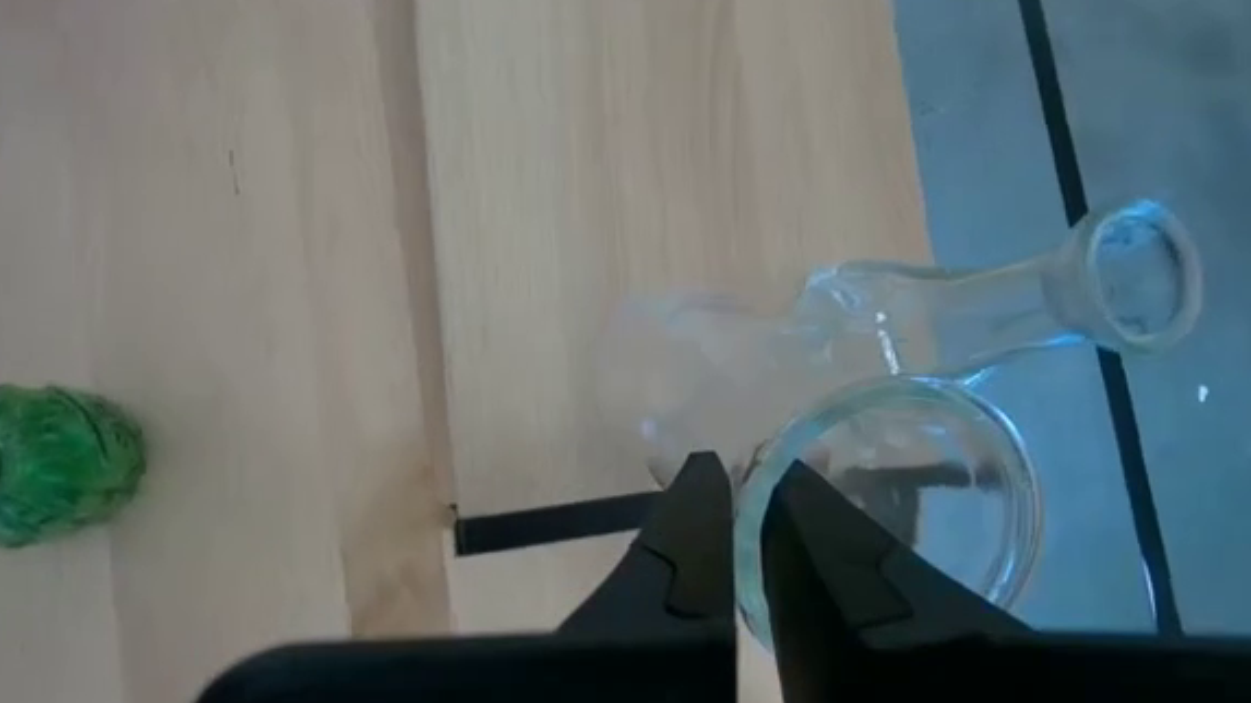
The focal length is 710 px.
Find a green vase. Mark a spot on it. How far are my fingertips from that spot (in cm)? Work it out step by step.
Where the fingertips would meet: at (732, 493), depth ≈ 10.9 cm
Green vase: at (57, 461), depth ≈ 27.5 cm
Forward = object depth − fingertip depth = 27.5 − 10.9 = 16.6 cm
Right of the fingertips ≈ -24.8 cm
Down from the fingertips ≈ 1.6 cm
Distance = √(forward² + right² + down²) = √(16.6² + (-24.8)² + 1.6²) = 29.9 cm
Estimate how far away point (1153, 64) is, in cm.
172.4
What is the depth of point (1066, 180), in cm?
159.6
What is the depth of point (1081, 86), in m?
1.642
